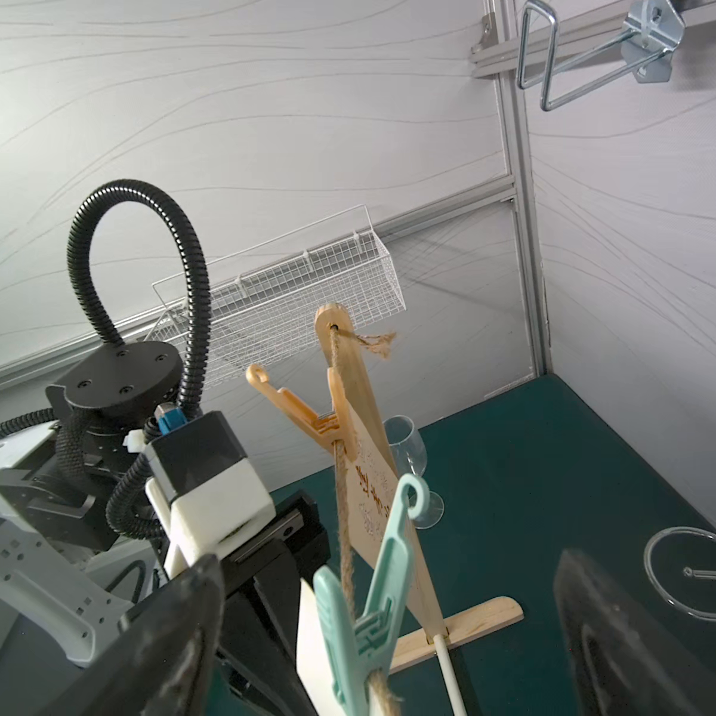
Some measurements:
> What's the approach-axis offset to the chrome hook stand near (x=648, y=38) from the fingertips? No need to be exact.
Estimated 0.33m.
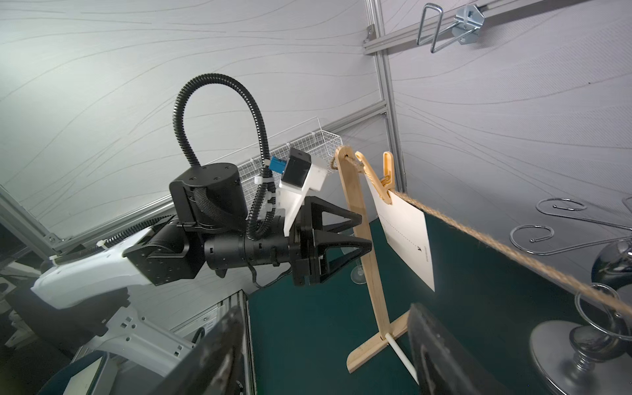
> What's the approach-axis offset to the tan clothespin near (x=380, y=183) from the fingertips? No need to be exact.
Estimated 0.19m.
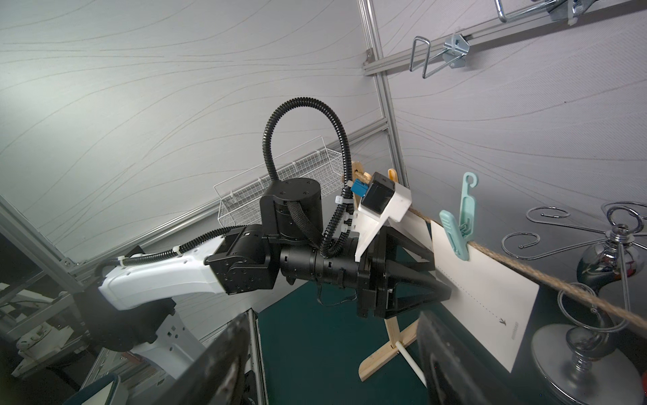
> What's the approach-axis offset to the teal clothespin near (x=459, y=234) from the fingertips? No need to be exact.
Estimated 0.11m.
